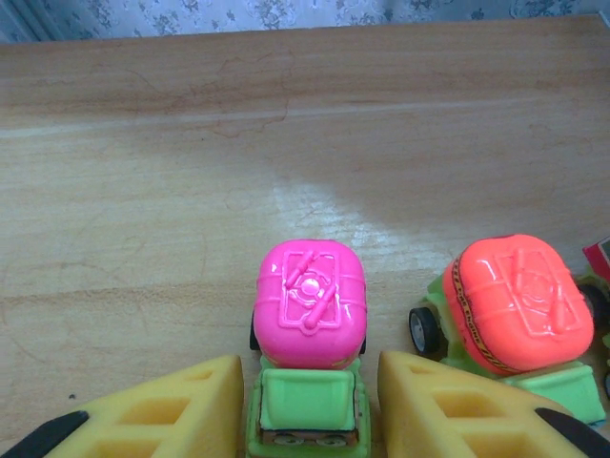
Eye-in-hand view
[request] From the camera's view, which side of the pink-topped truck seen at (310, 315) should I push, right or left, to slide it toward the orange-topped truck seen at (519, 301)?
[reply] Left
[request] Which direction, right or left, in the image should the orange-topped truck seen at (519, 301) be carried to place it onto the pink-topped truck seen at (310, 315)?
[reply] Left
